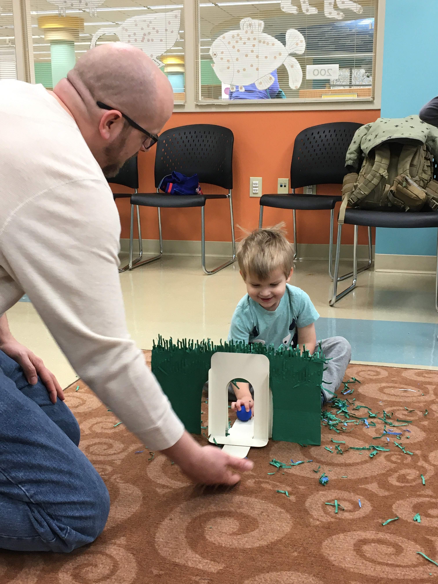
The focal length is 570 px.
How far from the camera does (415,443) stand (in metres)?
1.41

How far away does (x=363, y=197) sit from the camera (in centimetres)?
292

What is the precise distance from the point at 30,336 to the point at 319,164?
7.15ft

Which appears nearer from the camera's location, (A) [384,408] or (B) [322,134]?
(A) [384,408]

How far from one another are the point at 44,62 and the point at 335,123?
2284 mm

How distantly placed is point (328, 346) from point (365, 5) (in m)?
2.77

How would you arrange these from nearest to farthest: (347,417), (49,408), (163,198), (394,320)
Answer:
(49,408), (347,417), (394,320), (163,198)

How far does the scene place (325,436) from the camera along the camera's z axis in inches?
57.7

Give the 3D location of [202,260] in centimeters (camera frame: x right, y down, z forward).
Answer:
(-10, -20, 359)

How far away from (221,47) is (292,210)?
1230mm

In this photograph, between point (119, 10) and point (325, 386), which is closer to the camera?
point (325, 386)

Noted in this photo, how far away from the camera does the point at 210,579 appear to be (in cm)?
95

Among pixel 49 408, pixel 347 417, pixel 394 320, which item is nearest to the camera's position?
pixel 49 408

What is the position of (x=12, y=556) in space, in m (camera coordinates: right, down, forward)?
(-0.37, 0.47, 1.02)

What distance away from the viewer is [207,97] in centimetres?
402

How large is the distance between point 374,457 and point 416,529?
0.93 ft

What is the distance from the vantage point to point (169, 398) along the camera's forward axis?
4.82ft

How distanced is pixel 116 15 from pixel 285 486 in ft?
12.8

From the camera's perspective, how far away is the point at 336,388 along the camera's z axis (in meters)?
1.68

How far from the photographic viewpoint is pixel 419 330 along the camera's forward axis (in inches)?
94.1

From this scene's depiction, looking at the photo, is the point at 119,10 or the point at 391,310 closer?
the point at 391,310

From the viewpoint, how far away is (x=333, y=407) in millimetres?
1636

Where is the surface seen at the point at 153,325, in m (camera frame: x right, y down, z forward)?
(-0.29, 0.14, 2.46)
